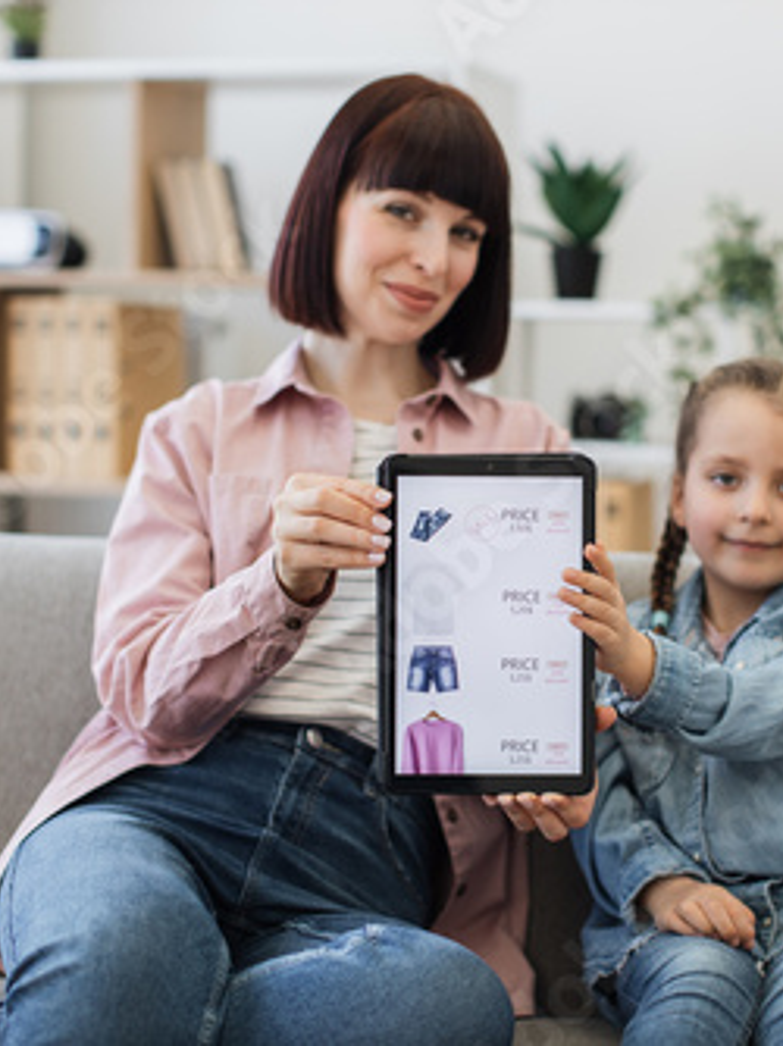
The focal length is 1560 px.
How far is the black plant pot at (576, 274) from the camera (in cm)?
341.4
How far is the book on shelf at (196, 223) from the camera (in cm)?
359.8
